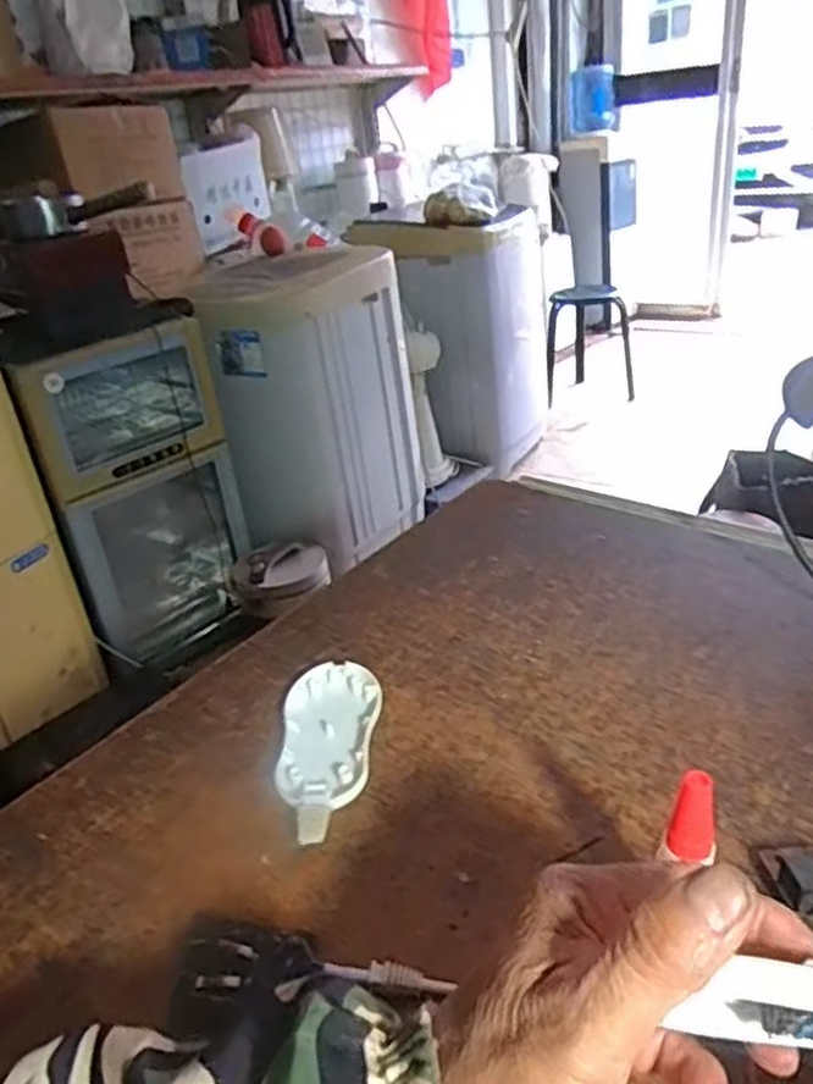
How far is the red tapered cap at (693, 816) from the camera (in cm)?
32.8
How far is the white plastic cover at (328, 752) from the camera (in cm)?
48.5
